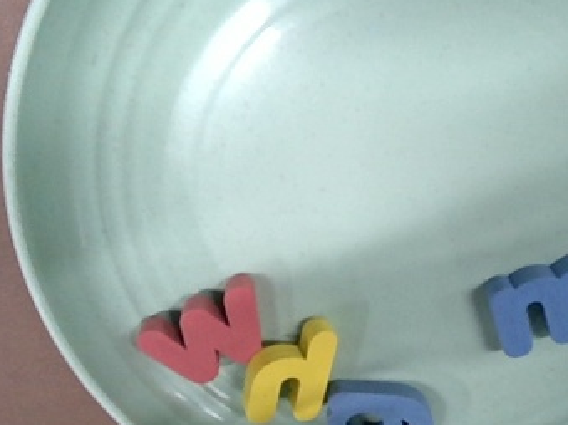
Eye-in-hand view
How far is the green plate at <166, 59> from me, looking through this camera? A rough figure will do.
approx. 17 centimeters
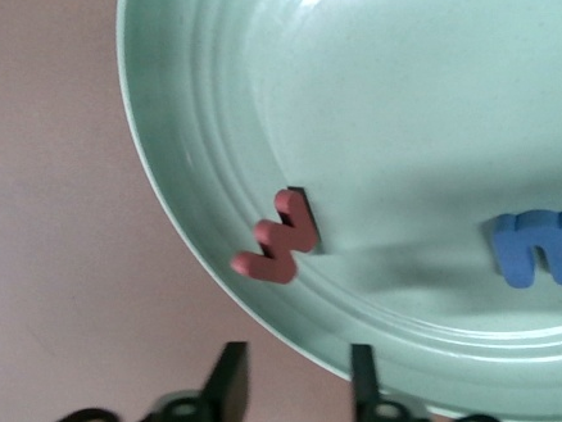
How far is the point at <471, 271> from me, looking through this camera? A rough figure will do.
approx. 17 centimeters
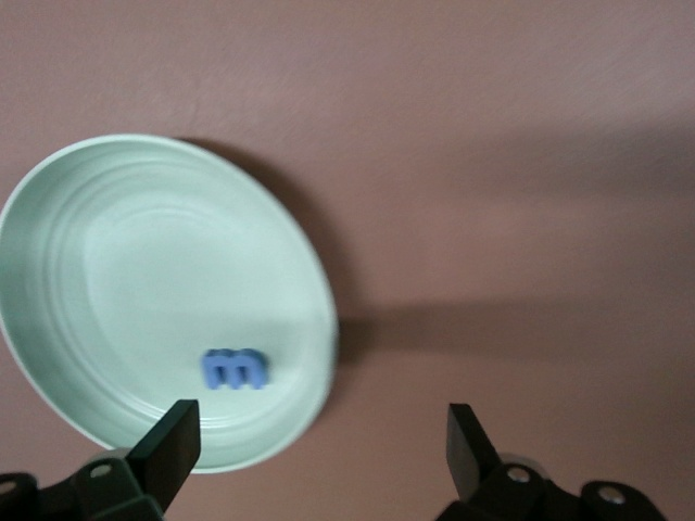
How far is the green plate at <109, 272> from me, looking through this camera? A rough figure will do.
approx. 25 centimeters
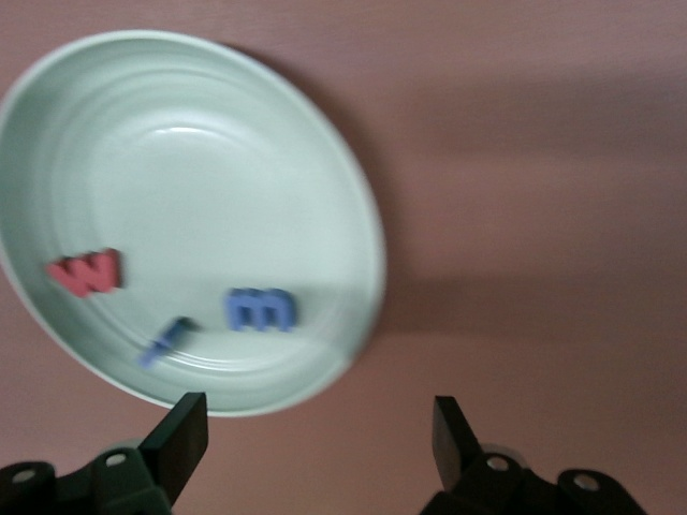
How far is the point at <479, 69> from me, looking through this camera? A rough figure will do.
approx. 18 centimeters
